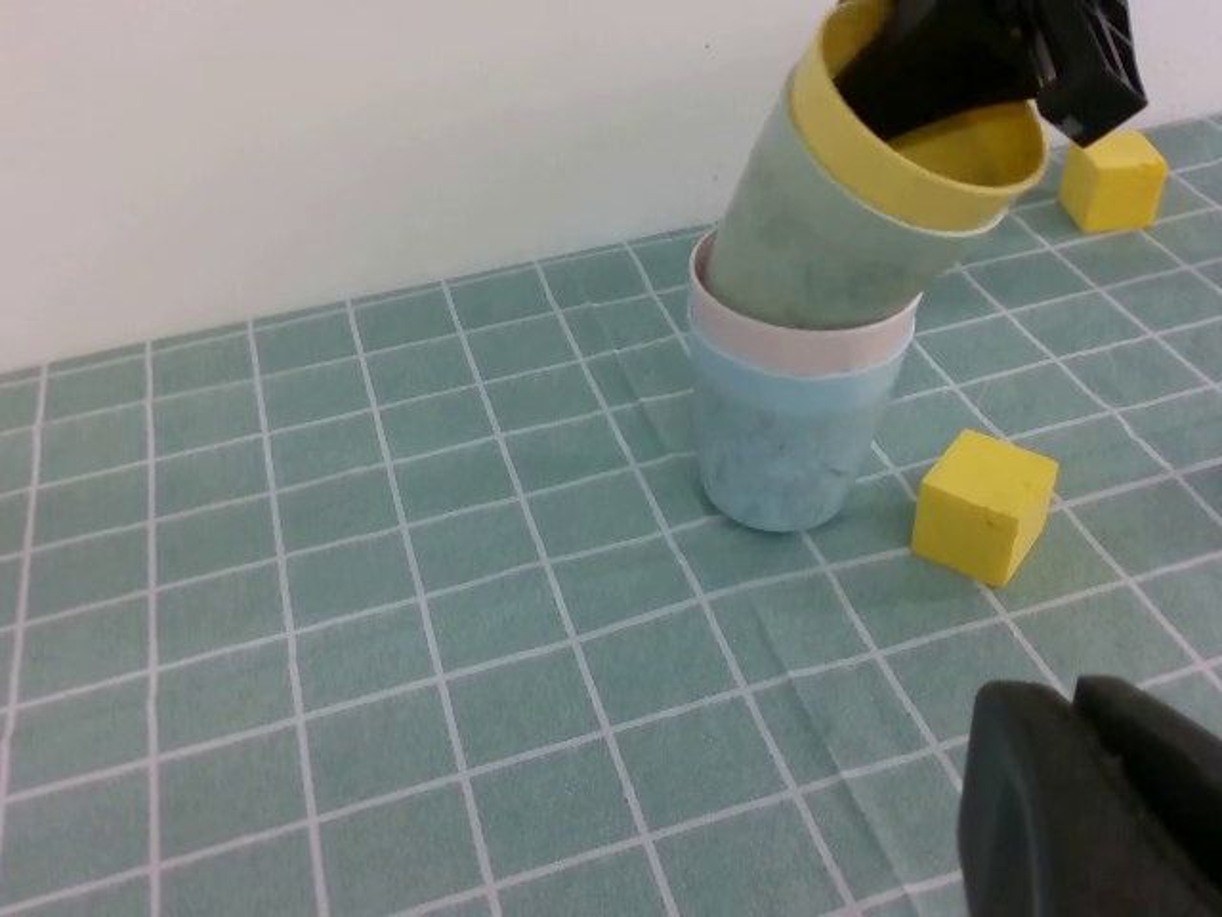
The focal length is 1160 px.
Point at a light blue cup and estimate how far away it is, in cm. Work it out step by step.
Pixel: (781, 461)
Edges: (695, 371), (875, 424)
Apparent size = sqrt((875 - 695)**2 + (424 - 371)**2) = 188 px
Physical size ~ 6.9 cm
Distance = focal length * physical size / apparent size = 1160 * 6.9 / 188 = 42.6 cm
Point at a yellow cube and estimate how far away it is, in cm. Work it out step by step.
Pixel: (984, 501)
Edges: (957, 569), (1007, 441)
Apparent size = sqrt((1007 - 957)**2 + (569 - 441)**2) = 137 px
Physical size ~ 5.0 cm
Distance = focal length * physical size / apparent size = 1160 * 5.0 / 137 = 42.3 cm
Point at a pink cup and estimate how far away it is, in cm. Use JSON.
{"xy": [793, 344], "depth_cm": 37.6}
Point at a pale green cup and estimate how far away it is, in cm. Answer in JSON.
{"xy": [802, 230], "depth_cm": 34.1}
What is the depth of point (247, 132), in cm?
53.4
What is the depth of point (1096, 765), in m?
0.094
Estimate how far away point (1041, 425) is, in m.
0.488
